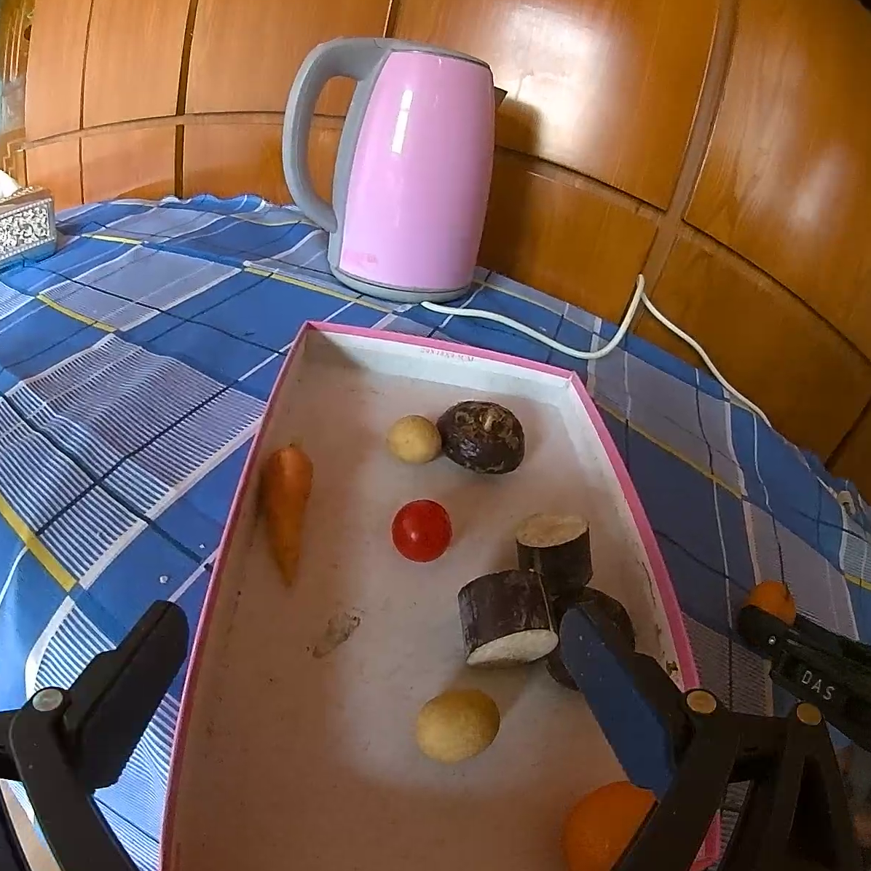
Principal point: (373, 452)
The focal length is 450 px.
How many centimetres is the pink kettle from the camera along each axis? The axes are x right, y down, z forward; give signed x, y, z.
2.6, -21.0, 33.6
pos of the carrot relative to cam, x right, y down, z forward, in centimetres
-3.7, 0.6, 18.7
